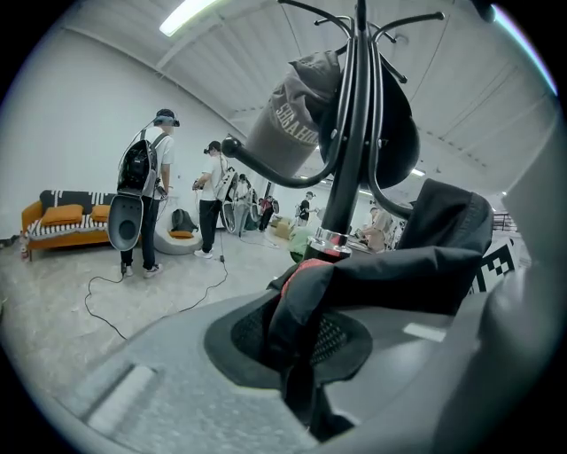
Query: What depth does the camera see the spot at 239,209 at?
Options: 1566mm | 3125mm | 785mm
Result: 3125mm
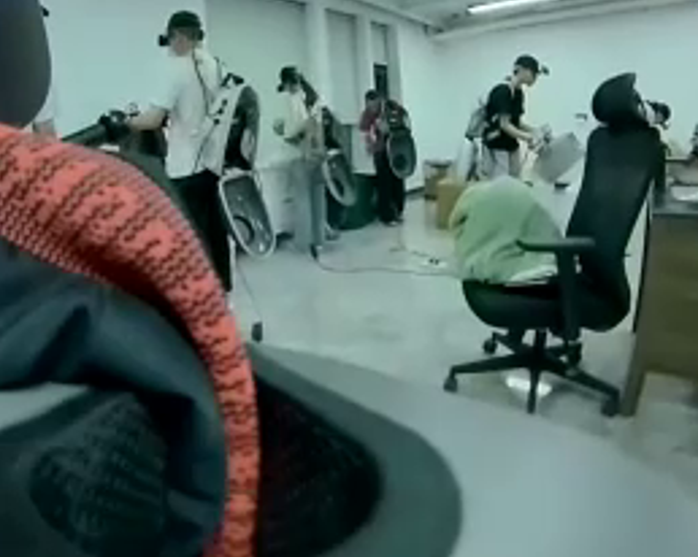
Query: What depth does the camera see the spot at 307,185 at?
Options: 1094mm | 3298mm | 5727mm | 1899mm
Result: 3298mm
